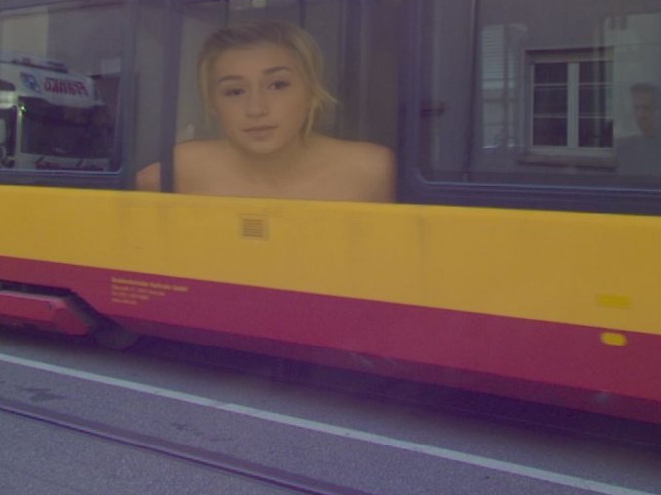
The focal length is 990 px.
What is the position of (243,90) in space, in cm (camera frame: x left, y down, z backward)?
(52, -91, -583)

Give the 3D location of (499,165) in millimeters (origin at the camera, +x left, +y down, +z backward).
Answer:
(-805, -383, -4805)

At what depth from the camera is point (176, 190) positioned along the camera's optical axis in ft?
19.5

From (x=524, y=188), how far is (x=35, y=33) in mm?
3789

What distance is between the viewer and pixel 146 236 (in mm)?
6205

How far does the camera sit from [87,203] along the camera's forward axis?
6449 mm

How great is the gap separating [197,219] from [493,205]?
194 centimetres

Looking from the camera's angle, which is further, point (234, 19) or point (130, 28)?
point (130, 28)

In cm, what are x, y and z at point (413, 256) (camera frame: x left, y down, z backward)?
(-41, 4, -509)

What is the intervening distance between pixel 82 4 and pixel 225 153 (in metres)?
1.59

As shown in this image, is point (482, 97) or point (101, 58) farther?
point (101, 58)

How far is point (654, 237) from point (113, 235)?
339 centimetres

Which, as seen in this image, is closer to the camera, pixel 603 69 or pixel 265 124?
pixel 265 124

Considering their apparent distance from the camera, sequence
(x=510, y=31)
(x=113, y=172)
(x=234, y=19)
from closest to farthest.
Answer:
1. (x=510, y=31)
2. (x=234, y=19)
3. (x=113, y=172)

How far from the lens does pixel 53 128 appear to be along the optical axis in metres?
6.83

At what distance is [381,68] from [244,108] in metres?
2.29

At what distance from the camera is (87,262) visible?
6.51 meters

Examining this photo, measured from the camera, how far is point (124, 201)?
626 cm

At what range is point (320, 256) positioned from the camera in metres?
5.45

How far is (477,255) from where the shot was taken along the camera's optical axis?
492cm

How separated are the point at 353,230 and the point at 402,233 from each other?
31 cm

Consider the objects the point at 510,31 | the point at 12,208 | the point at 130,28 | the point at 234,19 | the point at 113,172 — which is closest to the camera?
the point at 510,31

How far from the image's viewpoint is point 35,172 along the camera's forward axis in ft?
22.5
